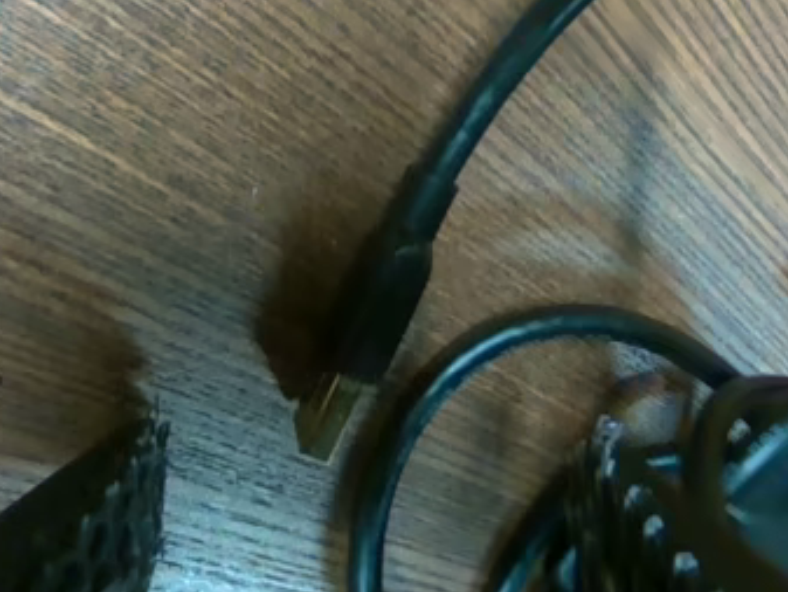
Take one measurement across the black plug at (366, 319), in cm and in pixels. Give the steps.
True size ≈ 4.4 cm
Endpoints: (306, 452), (432, 178)
Apparent size = √((432 − 306)² + (452 − 178)²) = 302 px
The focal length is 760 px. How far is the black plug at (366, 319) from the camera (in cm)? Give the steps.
Depth = focal length × true size ÷ apparent size = 760 × 4.4 ÷ 302 = 11.1 cm
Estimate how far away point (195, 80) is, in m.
0.093
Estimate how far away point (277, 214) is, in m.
0.102
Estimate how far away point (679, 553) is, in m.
0.065
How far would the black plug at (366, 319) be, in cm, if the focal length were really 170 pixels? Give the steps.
Depth = focal length × true size ÷ apparent size = 170 × 4.4 ÷ 302 = 2.5 cm
